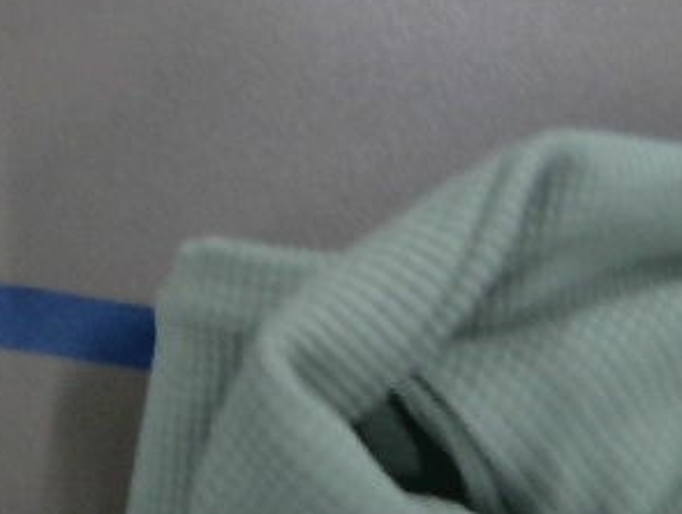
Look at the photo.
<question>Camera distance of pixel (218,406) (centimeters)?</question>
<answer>15.4</answer>
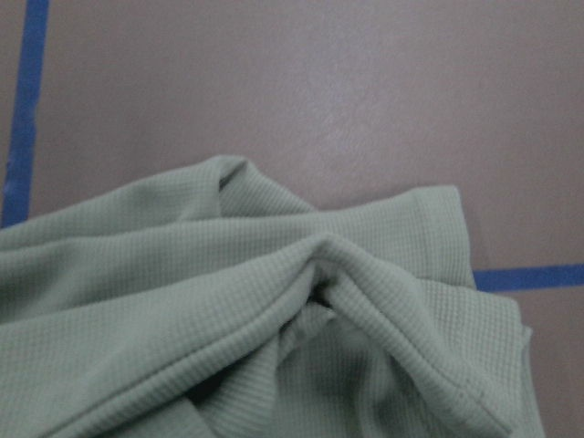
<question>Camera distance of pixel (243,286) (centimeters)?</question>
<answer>13.1</answer>
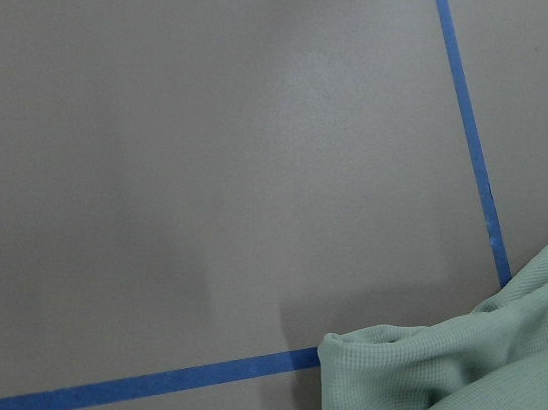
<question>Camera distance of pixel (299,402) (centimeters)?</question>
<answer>24.1</answer>
